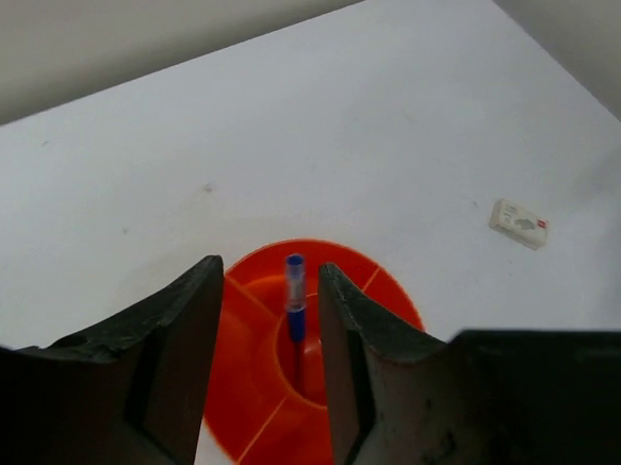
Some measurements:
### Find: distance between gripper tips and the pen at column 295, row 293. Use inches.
3.0

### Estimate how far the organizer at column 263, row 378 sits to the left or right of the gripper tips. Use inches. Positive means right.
-0.2

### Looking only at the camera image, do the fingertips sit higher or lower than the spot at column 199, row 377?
higher

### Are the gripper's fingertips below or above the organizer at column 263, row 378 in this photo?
above

